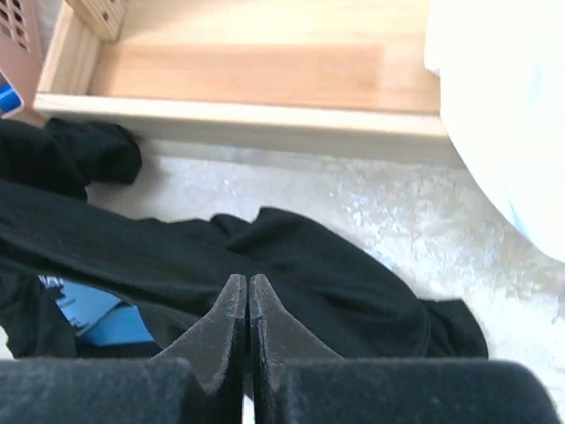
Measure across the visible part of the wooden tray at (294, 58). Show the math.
Physical span ≈ 32.8 cm
Edge pixels: (46, 64), (422, 64)
Span in the image = 422 − 46 = 376 px
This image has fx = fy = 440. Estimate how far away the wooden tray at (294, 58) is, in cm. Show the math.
Distance = focal length × physical span ÷ span in the image = 440 × 32.8 ÷ 376 = 38.4 cm
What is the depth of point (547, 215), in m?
0.238
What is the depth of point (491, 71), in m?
0.273
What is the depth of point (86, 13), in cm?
40.0
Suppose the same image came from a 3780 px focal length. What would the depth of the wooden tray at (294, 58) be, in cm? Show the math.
Distance = focal length × physical span ÷ span in the image = 3780 × 32.8 ÷ 376 = 329.7 cm
